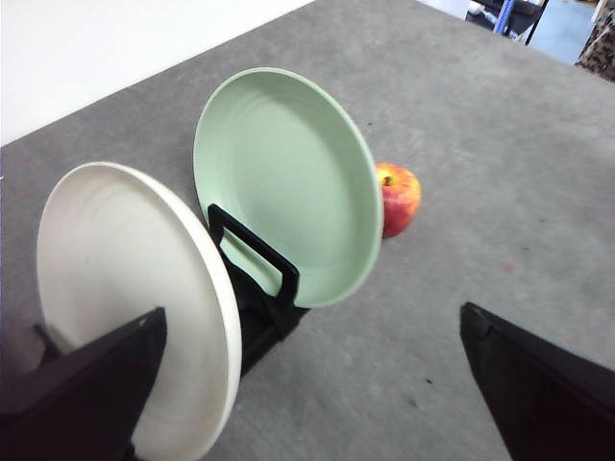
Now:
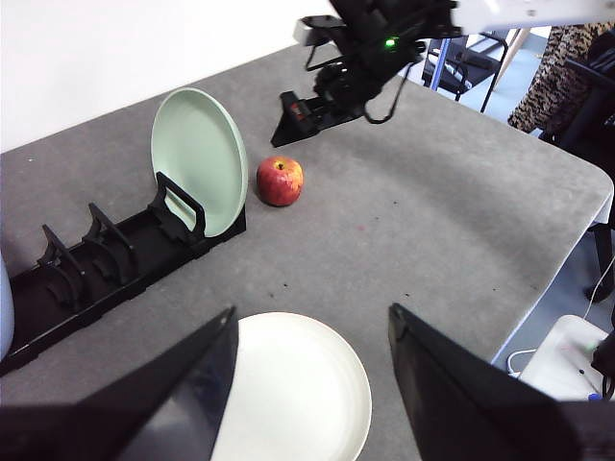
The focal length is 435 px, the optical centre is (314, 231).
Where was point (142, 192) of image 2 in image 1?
hidden
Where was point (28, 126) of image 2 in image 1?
out of view
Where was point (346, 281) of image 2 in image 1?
hidden
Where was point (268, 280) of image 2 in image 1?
[400, 373]
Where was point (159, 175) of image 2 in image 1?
[212, 209]
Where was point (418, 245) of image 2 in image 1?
[598, 292]
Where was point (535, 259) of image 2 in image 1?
out of view
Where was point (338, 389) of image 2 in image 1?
out of view
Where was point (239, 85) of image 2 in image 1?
[280, 49]
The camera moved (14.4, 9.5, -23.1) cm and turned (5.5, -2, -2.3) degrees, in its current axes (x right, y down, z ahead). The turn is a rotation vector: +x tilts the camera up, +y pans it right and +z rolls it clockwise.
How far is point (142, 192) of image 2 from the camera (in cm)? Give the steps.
Match in image 1: hidden, so can't triangulate
Depth by eye ≈ 69.7 cm
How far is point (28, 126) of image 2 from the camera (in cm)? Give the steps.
Match in image 1: out of view, so can't triangulate
Depth by eye ≈ 75.1 cm
